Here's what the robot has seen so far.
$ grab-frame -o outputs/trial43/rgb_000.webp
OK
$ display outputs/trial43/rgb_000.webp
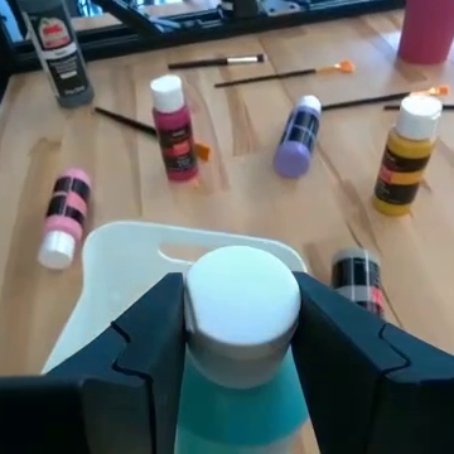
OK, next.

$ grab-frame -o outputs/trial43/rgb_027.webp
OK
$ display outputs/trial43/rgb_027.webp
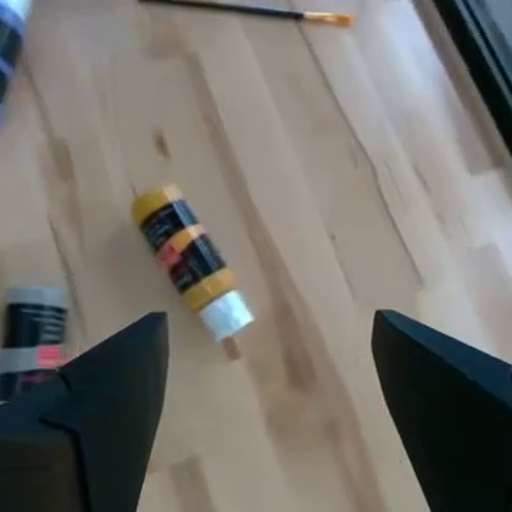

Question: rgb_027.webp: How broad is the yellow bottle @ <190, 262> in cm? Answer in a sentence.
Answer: The true width of the yellow bottle @ <190, 262> is 3.2 cm.

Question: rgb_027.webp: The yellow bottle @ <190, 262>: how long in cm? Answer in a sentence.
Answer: The estimated length of the yellow bottle @ <190, 262> is 9.8 cm.

